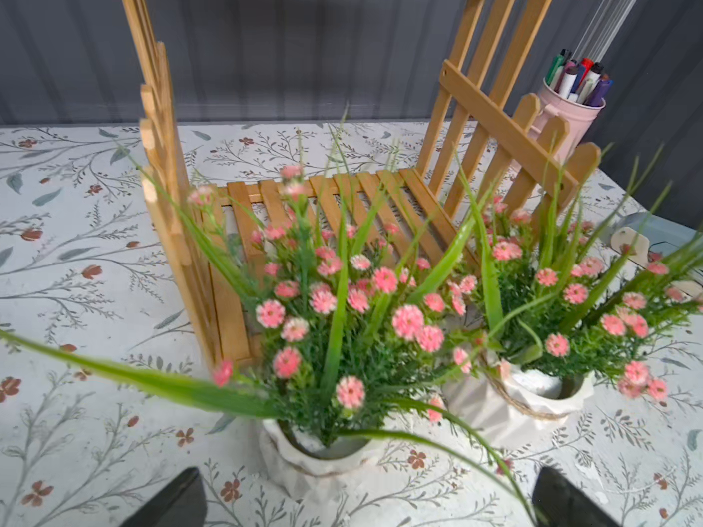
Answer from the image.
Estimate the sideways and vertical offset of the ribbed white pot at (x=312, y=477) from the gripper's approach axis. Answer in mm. left by 30 mm, down by 81 mm
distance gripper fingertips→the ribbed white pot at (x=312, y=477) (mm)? 105 mm
